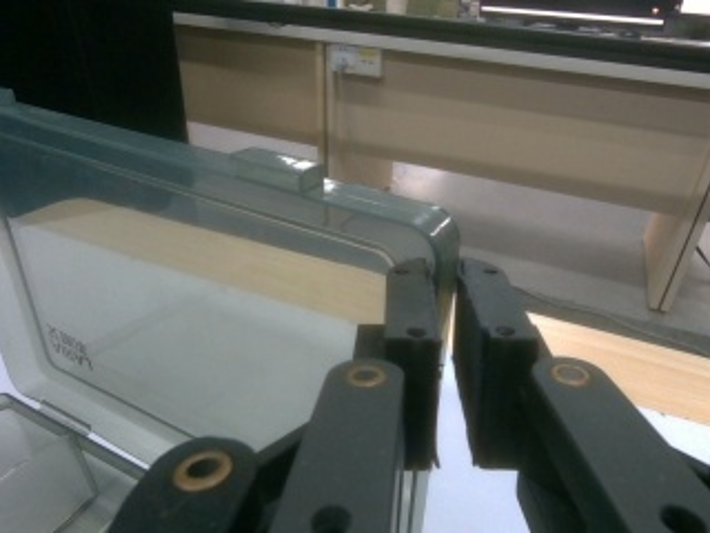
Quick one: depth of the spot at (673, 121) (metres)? Depth: 1.222 metres.
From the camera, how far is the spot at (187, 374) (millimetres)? 203 millimetres, roughly.
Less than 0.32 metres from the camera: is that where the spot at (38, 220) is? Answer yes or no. yes
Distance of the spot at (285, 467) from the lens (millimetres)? It's about 65 millimetres away.
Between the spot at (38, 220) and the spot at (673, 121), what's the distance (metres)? Somewhere around 1.466 metres.
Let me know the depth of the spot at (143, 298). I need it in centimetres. I'd say 19.9 centimetres.
